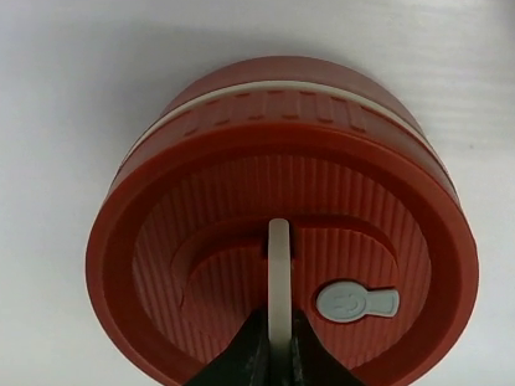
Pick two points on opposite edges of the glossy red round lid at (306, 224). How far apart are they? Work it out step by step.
True size ~ 9.9 cm
Edges: (97, 217), (469, 230)
Size in the image = sqrt((469 - 97)**2 + (230 - 217)**2) = 372 px
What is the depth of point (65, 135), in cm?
18.1
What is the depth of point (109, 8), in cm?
15.3
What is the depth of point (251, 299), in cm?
14.4
